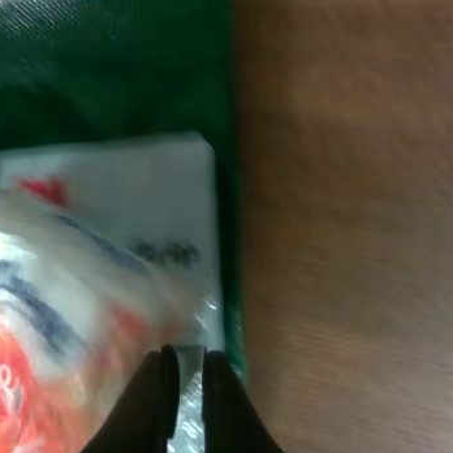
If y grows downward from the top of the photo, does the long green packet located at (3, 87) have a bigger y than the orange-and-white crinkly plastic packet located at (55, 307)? No
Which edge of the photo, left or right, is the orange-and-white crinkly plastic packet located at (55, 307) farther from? Right
